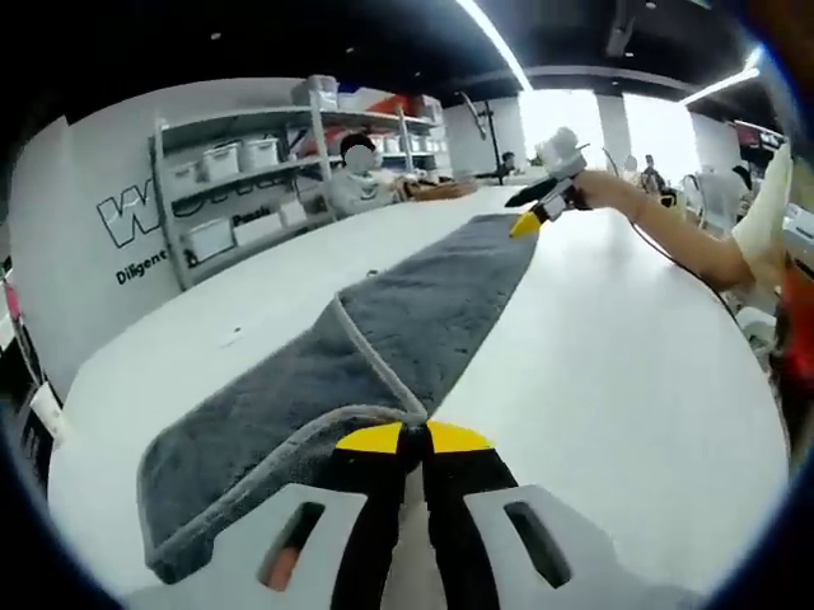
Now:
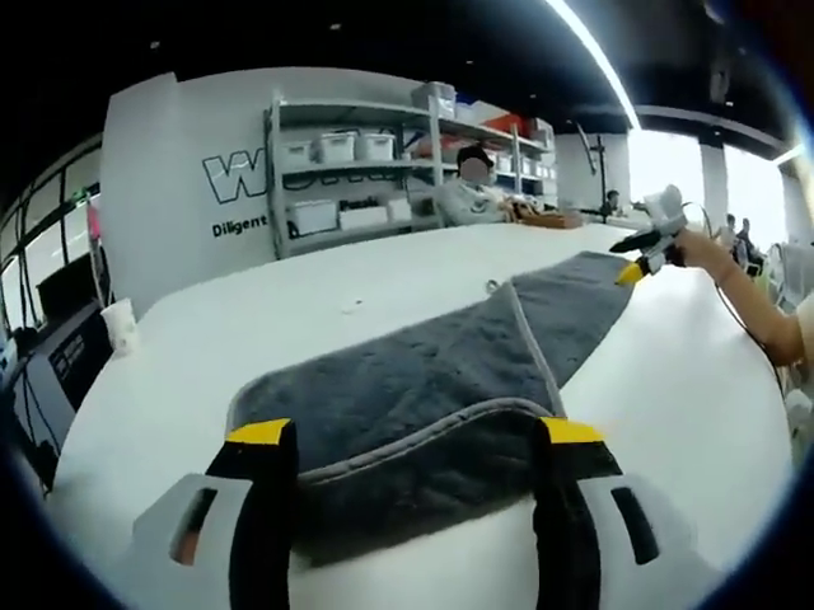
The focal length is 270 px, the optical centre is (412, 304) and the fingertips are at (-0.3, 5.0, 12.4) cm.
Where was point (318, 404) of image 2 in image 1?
[199, 461]
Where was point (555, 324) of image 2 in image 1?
[439, 310]
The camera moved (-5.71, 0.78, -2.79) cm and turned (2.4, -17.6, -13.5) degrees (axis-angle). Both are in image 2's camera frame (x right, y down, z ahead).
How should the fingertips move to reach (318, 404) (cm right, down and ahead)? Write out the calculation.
Match in image 1: (199, 461)
Lens distortion: too large to triangulate
Depth by eye ≈ 18.5 cm
Right of the camera ≈ -7.0 cm
Down from the camera ≈ 7.6 cm
From the fingertips = (right, down, depth) − fingertips = (-7.0, 7.6, 18.5) − (-0.3, 5.0, 12.4) = (-6.7, 2.6, 6.1) cm
Between the fingers? no
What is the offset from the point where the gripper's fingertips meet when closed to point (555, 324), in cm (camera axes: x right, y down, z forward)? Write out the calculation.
Match in image 1: (439, 310)
Lens distortion: too large to triangulate
Depth by eye ≈ 26.7 cm
Right of the camera ≈ 15.7 cm
Down from the camera ≈ 2.2 cm
From the fingertips = (right, down, depth) − fingertips = (15.7, 2.2, 26.7) − (-0.3, 5.0, 12.4) = (16.0, -2.8, 14.3) cm
Between the fingers? no
